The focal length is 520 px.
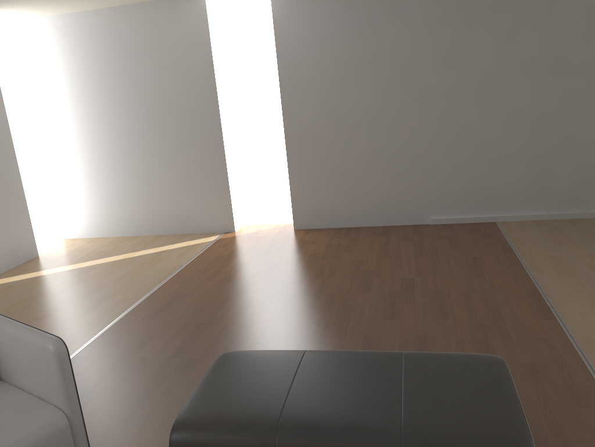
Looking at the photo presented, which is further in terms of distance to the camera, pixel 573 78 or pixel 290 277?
pixel 573 78

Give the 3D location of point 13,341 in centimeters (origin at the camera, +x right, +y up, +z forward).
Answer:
(-118, -49, 214)

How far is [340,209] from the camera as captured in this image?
5682 mm

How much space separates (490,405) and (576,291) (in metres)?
2.08

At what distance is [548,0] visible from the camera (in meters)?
4.77

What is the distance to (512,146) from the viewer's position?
5.15 metres

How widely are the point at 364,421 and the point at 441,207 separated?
3955 millimetres

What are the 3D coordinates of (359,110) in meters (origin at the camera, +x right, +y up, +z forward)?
(0.65, 1.18, 5.37)

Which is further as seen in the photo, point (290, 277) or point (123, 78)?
point (123, 78)

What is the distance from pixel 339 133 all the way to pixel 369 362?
3.64 m

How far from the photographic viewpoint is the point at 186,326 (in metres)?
3.57

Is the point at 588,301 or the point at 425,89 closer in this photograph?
the point at 588,301

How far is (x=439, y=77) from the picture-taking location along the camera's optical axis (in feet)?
16.8

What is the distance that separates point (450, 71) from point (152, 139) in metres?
3.33

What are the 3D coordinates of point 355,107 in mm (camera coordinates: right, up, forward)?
(608, 1202, 5369)

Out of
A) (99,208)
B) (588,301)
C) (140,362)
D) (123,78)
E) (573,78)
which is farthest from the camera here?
(99,208)

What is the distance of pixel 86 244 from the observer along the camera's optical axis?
612 cm

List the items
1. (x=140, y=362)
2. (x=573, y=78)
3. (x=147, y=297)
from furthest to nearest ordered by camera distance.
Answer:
1. (x=573, y=78)
2. (x=147, y=297)
3. (x=140, y=362)

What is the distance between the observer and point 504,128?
16.8 ft

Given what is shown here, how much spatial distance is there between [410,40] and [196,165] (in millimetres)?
2665

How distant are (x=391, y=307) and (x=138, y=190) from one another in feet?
12.3

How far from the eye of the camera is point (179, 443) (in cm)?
189

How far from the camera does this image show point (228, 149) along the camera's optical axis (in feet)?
19.3
